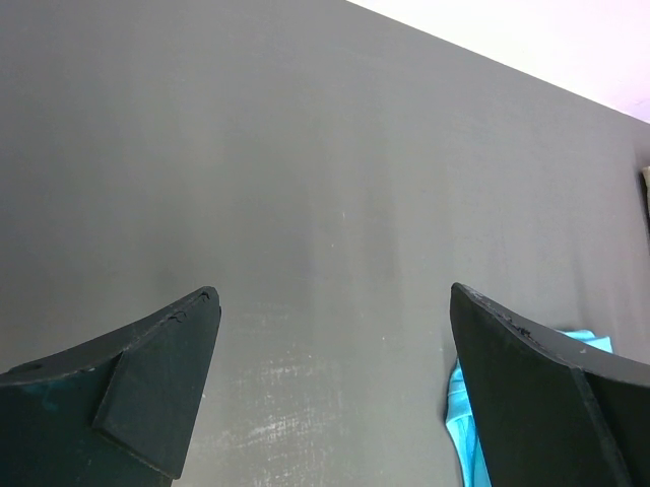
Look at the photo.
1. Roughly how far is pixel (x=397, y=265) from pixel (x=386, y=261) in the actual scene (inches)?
0.4
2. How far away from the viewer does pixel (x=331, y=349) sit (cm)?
25.3
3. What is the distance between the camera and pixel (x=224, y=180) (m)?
0.234
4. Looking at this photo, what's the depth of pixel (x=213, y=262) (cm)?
22.3
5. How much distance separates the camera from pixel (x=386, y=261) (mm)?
287
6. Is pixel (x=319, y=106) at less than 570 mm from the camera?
Yes
